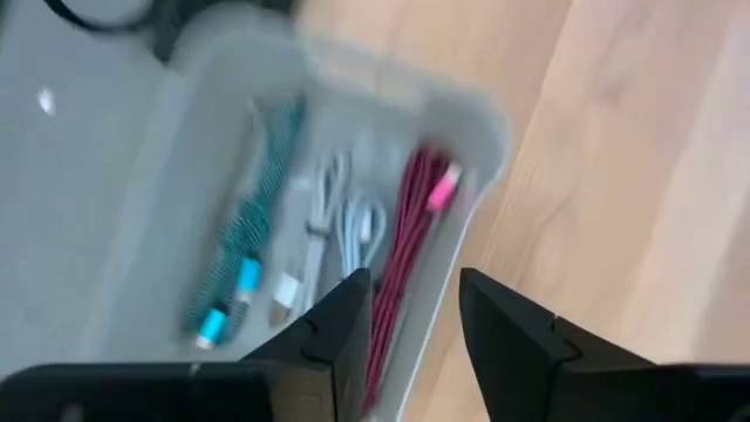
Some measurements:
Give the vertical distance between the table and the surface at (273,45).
5.9cm

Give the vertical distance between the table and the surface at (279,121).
1.6cm

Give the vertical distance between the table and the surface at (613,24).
0.0cm

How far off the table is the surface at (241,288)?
1.7cm

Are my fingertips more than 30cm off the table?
No

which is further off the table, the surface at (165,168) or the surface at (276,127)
The surface at (165,168)

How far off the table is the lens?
22.8cm

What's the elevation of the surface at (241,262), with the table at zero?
1.7cm

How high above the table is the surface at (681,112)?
0.0cm

